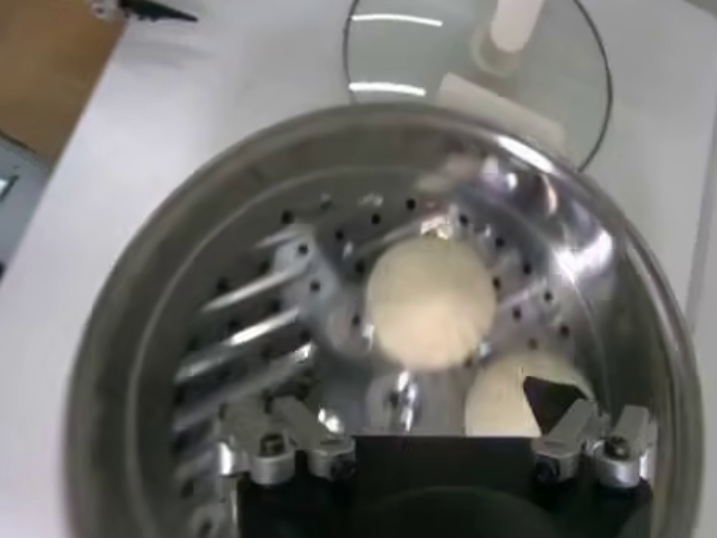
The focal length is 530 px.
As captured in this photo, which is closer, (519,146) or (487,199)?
(519,146)

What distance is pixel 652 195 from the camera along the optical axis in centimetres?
52.8

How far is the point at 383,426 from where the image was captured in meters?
0.299

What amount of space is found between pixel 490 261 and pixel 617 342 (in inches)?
3.50

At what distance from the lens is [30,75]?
3.979 feet

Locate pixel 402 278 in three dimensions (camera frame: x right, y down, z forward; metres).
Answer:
(0.024, 0.005, 0.285)

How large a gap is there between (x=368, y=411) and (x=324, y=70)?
1.127 ft

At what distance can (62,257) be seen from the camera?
0.445 metres

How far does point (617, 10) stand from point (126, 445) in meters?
0.631

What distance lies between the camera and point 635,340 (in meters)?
0.281

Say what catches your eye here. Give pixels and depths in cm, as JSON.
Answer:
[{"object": "steamer", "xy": [365, 313], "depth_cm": 30.8}]

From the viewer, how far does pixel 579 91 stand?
1.758 feet

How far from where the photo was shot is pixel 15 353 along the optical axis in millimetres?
426

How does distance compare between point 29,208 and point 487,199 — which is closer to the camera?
point 487,199

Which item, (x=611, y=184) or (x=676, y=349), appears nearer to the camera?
(x=676, y=349)

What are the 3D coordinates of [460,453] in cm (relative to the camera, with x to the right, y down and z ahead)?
(3.1, 5.5, 15.6)

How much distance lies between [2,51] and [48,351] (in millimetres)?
1096

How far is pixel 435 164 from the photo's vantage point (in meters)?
0.313
